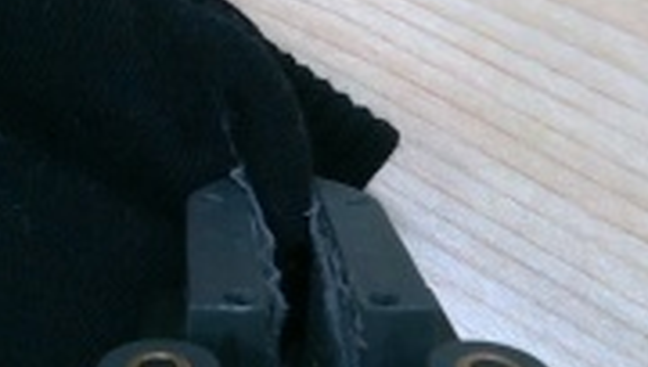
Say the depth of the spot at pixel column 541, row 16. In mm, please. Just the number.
155
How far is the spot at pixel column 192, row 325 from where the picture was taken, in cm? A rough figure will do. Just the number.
7
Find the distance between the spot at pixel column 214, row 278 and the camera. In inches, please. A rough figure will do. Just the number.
3
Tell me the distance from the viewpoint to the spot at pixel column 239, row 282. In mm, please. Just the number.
78
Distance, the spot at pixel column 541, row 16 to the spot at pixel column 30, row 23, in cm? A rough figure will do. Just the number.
10
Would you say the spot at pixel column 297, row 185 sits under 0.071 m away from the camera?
No
